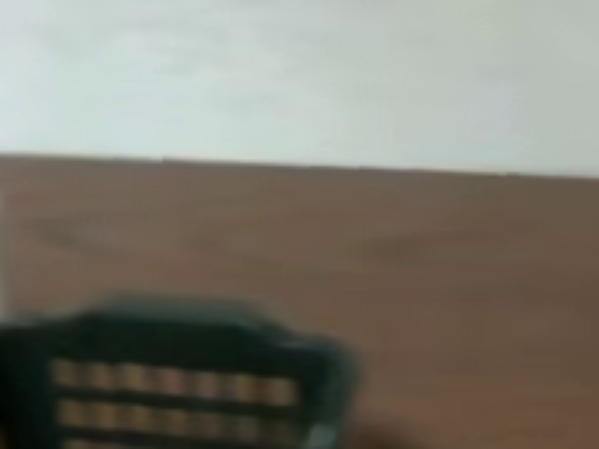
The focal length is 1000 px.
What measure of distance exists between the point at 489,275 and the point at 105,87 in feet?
0.939

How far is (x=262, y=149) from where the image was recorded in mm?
648

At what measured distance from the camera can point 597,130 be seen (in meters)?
0.576

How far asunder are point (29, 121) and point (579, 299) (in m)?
0.387

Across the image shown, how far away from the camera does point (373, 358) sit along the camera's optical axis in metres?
0.447

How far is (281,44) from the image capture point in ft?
2.000

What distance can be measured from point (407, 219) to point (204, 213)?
0.118m

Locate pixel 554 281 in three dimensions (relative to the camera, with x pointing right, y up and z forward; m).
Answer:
(0.129, -0.029, 0.489)

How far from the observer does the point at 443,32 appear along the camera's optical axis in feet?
1.891

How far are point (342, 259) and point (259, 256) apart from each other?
4.5cm

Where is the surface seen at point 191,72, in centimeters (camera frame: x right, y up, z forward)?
(-6.1, 9.1, 63.6)

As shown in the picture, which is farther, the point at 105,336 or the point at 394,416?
the point at 394,416

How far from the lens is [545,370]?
42.3 cm

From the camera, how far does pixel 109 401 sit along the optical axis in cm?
34.1

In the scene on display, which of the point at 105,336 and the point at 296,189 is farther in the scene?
the point at 296,189

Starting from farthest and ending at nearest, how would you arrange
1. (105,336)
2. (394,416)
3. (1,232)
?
(1,232) > (394,416) > (105,336)

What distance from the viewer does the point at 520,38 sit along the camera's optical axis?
56.4 cm

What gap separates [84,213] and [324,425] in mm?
368

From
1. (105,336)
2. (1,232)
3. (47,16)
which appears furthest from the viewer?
(47,16)

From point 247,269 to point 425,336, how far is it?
0.387 ft

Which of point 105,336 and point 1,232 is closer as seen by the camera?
point 105,336

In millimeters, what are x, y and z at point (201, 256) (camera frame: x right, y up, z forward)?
(-49, -18, 553)

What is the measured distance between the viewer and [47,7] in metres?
0.643
